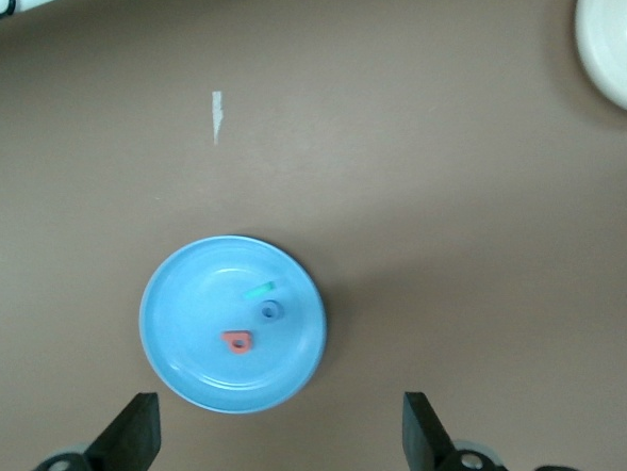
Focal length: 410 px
How far from the camera would you say the spot at pixel (382, 122) is in meters? Tell me briefly. Answer: Depth: 0.435 m.
Compute the norm of the vector from the spot at pixel (596, 282) to the spot at pixel (538, 390). (Unit: meters) Tell me briefly. Answer: About 0.137 m.
In three-dimensional space, how far apart are the spot at pixel (280, 76) and the spot at pixel (225, 39) in meters? Answer in a sentence. Answer: The distance is about 0.068 m.
Need depth of the spot at pixel (61, 95) from the camera. (Unit: meters) Tell me briefly. Answer: Roughly 0.435 m.
How far off is the spot at pixel (538, 390) from whoever took this picture in meters? Answer in a sentence. Answer: Its depth is about 0.466 m.
What is the distance between the camera and the spot at pixel (280, 76) in meters? Tell me briefly. Answer: Around 0.431 m.
depth from camera for the spot at pixel (596, 282)
(Unit: meters) Tell me briefly. Answer: Looks like 0.452 m.
